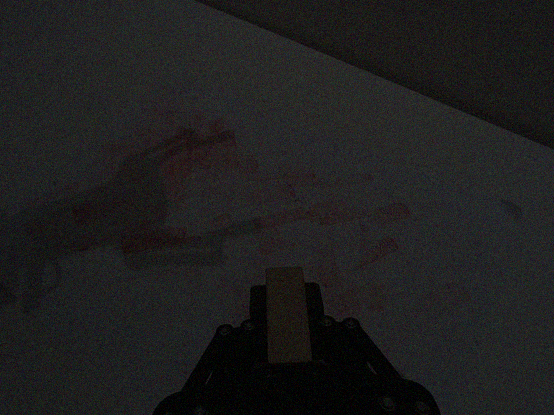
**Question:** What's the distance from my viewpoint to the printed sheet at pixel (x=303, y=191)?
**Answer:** 0.230 m

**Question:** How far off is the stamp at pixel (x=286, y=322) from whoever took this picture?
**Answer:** 0.141 m

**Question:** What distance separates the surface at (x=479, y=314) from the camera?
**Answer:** 0.179 m

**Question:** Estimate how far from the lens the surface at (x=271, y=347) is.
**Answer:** 0.132 m

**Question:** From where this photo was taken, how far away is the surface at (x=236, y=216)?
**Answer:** 0.221 m

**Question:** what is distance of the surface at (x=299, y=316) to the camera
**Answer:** 0.142 m

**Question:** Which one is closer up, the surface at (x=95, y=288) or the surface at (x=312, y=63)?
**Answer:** The surface at (x=95, y=288)

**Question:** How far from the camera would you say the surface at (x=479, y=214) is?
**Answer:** 0.210 m

